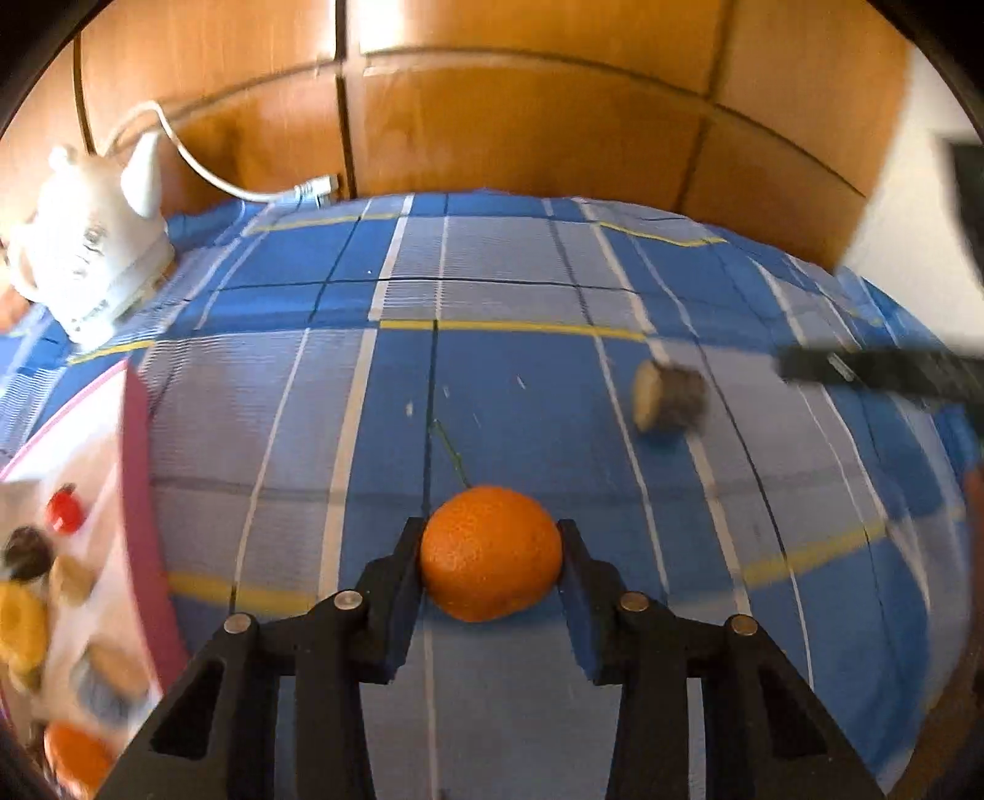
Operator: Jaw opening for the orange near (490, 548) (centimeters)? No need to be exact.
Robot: about 4 centimeters
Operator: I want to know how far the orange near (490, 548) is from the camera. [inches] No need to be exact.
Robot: about 3 inches
